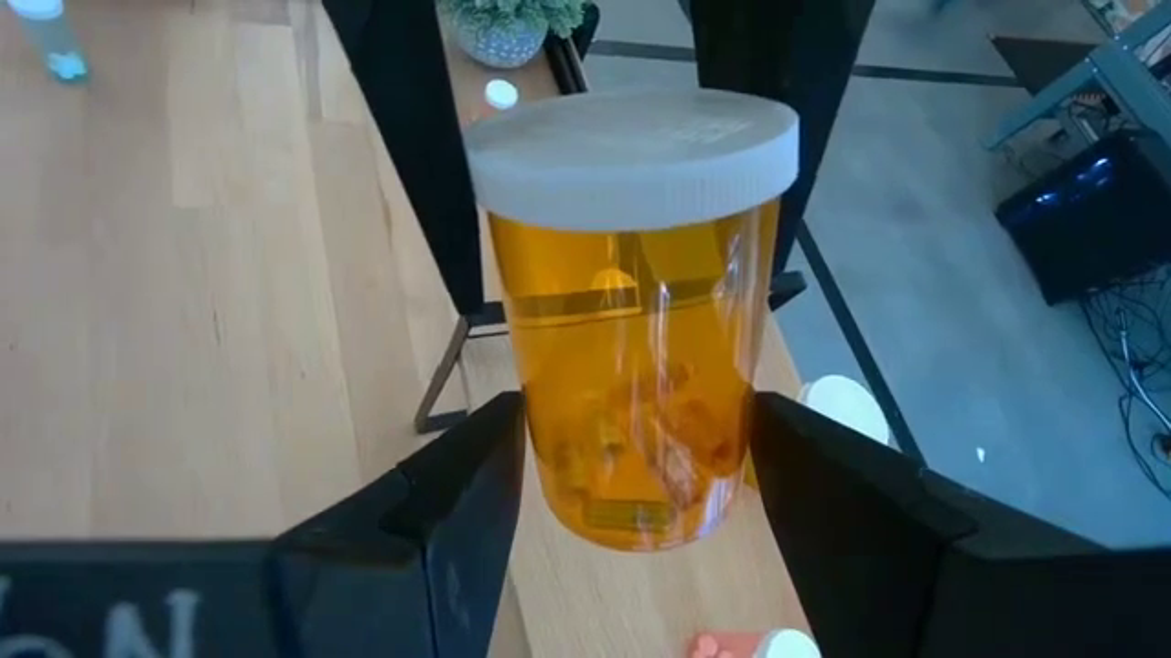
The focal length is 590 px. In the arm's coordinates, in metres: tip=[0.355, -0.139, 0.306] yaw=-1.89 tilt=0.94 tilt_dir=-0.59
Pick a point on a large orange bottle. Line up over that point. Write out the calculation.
Large orange bottle: at (637, 357)
Where the gripper would land: (639, 427)
Error right in the picture ≈ -0.012 m
Error up in the picture ≈ -0.001 m
Picture right, in the arm's axes = (cos(yaw), sin(yaw)) = (cos(-1.89), sin(-1.89)) = (-0.314, -0.949)
Picture up, in the arm's axes = (-sin(yaw), cos(yaw)) = (0.949, -0.314)
Move = error right × picture right + error up × picture up = -0.012 × (-0.314, -0.949) + (-0.001) × (0.949, -0.314) = (0.003, 0.012) m
Target = tip + move = (0.355, -0.139) + (0.003, 0.012) = (0.358, -0.127) m
Distance to move = √(0.003² + 0.012²) = 0.012 m
Lined up before moving (within 0.02 m)? 0.012 < 0.02, so yes
